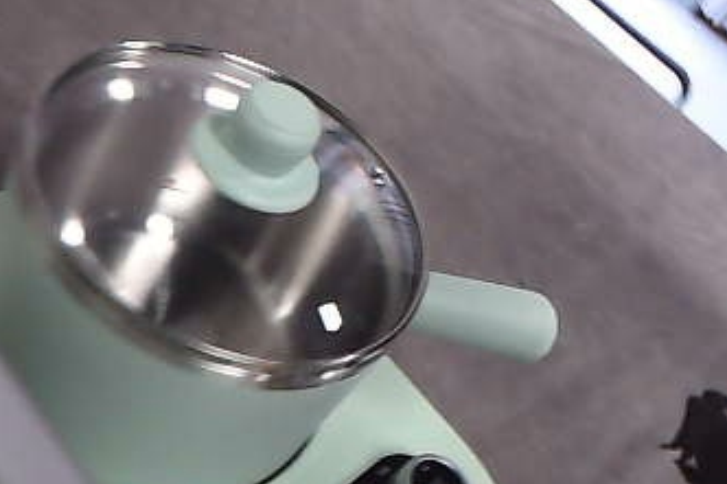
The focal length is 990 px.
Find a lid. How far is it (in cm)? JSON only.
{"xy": [202, 198], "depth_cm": 34.5}
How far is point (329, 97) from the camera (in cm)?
69.7
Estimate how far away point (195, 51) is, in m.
0.400
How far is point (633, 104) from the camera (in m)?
0.900
